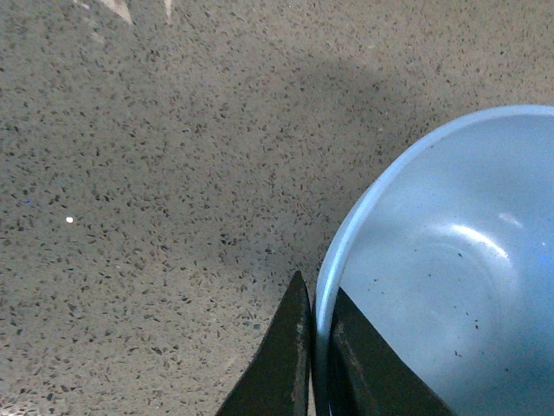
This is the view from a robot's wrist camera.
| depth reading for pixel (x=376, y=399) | 2.3 in |
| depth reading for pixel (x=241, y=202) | 6.9 in |
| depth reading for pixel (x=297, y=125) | 7.5 in |
